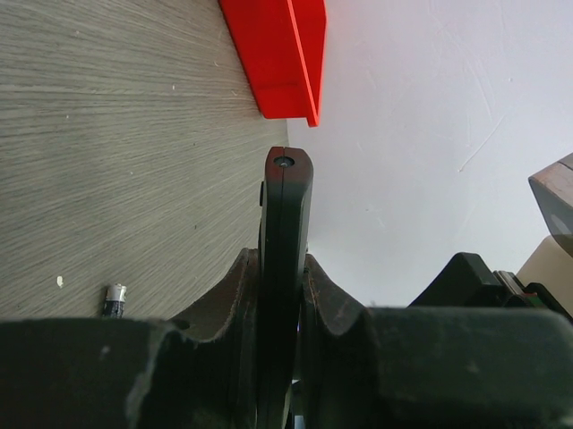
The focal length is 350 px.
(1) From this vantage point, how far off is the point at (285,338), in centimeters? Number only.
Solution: 10.4
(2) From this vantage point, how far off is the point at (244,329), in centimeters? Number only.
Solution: 7.1
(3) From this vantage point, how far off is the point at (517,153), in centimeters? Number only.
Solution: 61.5
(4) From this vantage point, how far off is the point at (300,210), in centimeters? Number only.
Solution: 9.0
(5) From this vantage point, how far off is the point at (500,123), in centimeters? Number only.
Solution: 60.8
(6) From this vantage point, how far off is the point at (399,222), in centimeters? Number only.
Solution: 70.3
